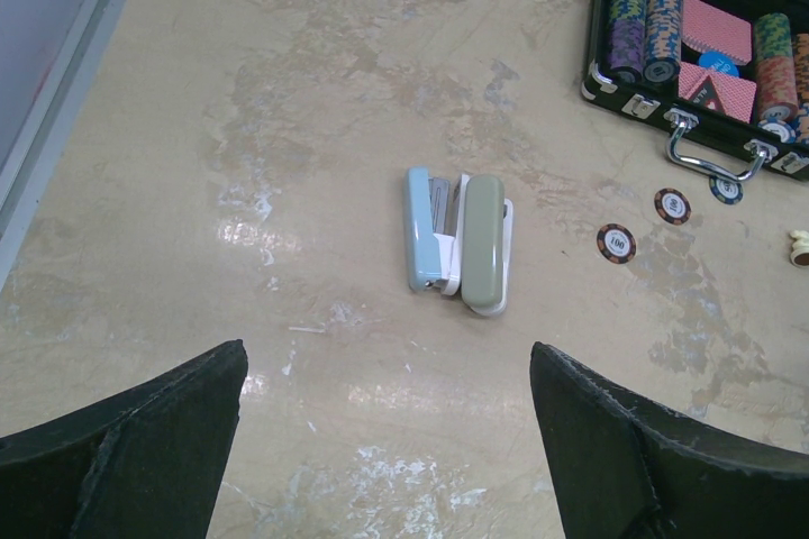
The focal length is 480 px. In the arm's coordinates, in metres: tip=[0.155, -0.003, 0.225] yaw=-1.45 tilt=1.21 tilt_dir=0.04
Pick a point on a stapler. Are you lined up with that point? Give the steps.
Stapler: at (458, 240)
Where the gripper would land, going straight down: (338, 412)
Gap right in the picture: about 0.085 m
Gap up in the picture: about 0.129 m
Picture right, in the arm's axes = (cos(yaw), sin(yaw)) = (cos(-1.45), sin(-1.45)) = (0.121, -0.993)
Picture up, in the arm's axes = (-sin(yaw), cos(yaw)) = (0.993, 0.121)
Move = gap right * picture right + gap up * picture up = 0.085 * (0.121, -0.993) + 0.129 * (0.993, 0.121) = (0.138, -0.069) m
Target = tip + move = (0.155, -0.003) + (0.138, -0.069) = (0.293, -0.072) m
Length of the move = sqrt(0.138^2 + (-0.069)^2) = 0.154 m
Lined up (within 0.02 m)? 0.154 >= 0.02, so no
